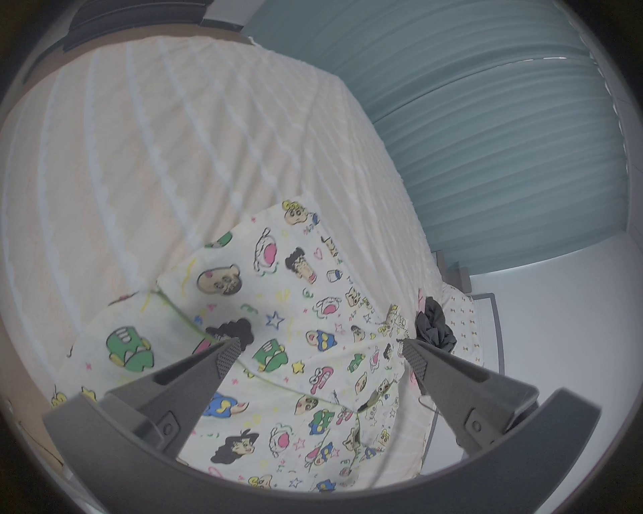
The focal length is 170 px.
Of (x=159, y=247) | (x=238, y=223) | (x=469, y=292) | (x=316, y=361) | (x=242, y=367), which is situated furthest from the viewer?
(x=469, y=292)

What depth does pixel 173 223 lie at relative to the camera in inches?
6.10

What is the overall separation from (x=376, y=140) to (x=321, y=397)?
1.108 meters

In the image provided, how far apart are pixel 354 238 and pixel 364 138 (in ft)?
1.906

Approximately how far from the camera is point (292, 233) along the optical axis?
270mm

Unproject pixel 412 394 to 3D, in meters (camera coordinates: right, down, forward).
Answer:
(0.359, 0.536, 0.517)

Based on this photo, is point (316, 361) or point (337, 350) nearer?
point (316, 361)

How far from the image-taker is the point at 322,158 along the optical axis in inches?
15.51

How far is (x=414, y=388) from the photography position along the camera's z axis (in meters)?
0.537

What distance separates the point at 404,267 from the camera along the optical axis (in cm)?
64.4

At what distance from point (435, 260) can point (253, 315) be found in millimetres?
1737

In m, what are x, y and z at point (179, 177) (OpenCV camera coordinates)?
(-0.173, -0.097, 0.163)

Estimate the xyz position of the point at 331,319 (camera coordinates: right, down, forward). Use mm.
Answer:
(18, 109, 297)

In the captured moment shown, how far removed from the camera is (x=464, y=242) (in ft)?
4.386

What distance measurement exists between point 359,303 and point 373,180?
0.476 m

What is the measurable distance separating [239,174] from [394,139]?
4.380 feet

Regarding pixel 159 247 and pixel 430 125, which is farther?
pixel 430 125

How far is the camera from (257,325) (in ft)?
0.658

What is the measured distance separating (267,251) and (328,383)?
9.56 inches

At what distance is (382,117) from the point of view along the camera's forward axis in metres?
1.015

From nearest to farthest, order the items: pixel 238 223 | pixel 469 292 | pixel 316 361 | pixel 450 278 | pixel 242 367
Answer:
pixel 242 367, pixel 238 223, pixel 316 361, pixel 469 292, pixel 450 278

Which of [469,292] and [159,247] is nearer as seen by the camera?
[159,247]

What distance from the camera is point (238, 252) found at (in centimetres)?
20.2
